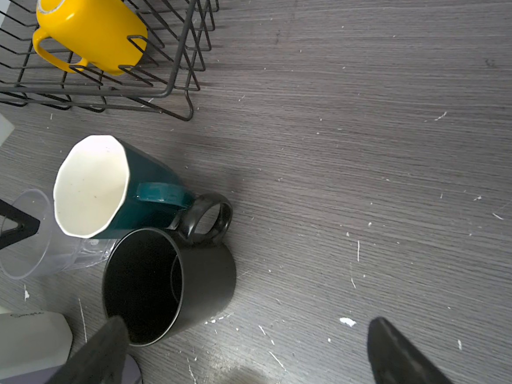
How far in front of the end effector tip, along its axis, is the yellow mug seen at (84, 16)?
27.6 cm.
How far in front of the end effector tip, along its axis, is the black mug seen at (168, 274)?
16.4 cm.
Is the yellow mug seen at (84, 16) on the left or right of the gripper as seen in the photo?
Left.
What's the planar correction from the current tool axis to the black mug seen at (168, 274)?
8.8 cm to the left, then 14.7 cm down.
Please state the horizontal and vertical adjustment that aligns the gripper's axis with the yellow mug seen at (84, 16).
17.8 cm to the left, then 7.7 cm up.
